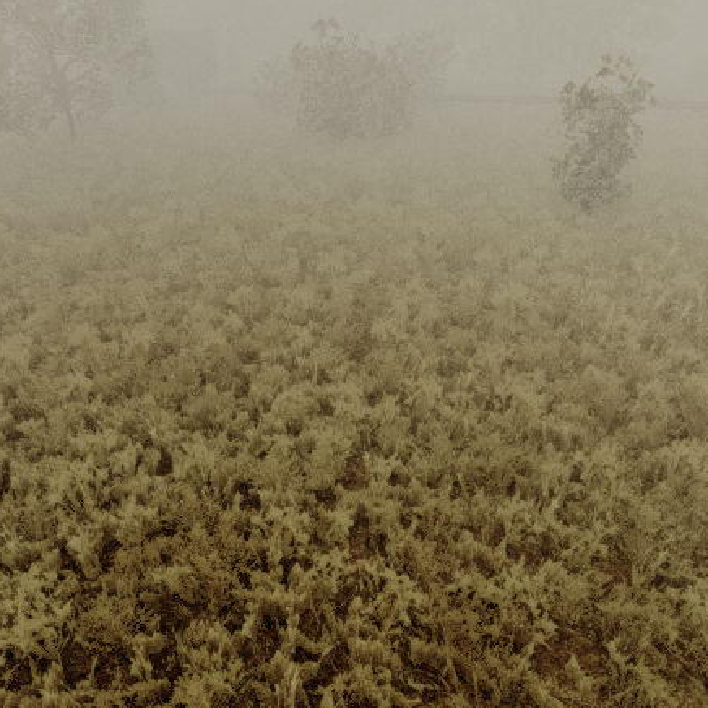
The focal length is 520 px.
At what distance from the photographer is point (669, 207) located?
1374 cm

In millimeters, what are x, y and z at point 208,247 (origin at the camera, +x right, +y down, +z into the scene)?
(-3435, -2478, 11816)

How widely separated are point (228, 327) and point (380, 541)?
4.88 metres

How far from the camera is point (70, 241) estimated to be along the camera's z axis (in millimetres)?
12508

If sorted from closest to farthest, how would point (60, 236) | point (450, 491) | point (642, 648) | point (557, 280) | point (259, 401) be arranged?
1. point (642, 648)
2. point (450, 491)
3. point (259, 401)
4. point (557, 280)
5. point (60, 236)

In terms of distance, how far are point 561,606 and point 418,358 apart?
3.96 m

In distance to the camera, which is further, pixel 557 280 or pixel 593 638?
pixel 557 280

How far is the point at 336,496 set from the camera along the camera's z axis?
5.78 m

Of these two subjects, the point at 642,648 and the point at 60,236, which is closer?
the point at 642,648

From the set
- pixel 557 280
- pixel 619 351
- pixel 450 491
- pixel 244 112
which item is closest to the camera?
pixel 450 491

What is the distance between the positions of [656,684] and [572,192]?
12.0 metres

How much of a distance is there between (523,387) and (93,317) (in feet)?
22.5

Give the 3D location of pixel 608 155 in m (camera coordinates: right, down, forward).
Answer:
(5.76, -4.59, 12.85)

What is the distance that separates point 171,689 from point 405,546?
2336mm

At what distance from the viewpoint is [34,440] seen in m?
5.98

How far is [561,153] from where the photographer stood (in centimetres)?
1916

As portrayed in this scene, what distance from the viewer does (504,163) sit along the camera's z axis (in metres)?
18.0

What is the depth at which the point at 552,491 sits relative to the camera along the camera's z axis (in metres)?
5.89

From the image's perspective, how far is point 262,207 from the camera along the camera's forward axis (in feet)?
46.9

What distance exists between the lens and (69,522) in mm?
4993

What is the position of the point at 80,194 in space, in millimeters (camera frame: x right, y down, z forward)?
(-8954, -5212, 16007)

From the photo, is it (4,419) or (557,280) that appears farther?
(557,280)

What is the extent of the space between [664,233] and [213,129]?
74.4 ft
